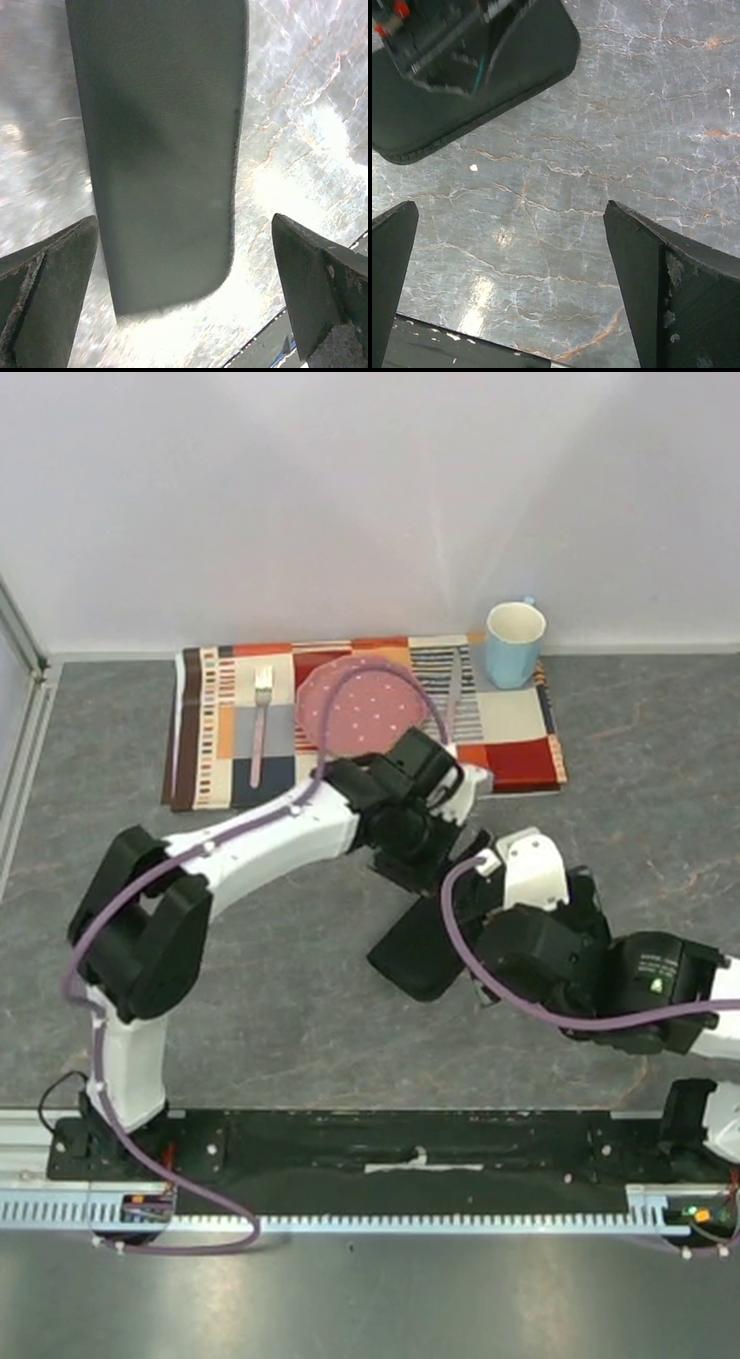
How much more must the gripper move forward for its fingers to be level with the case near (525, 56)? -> Around 7.6in to go.
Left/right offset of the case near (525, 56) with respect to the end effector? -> Roughly 0.5in to the right.
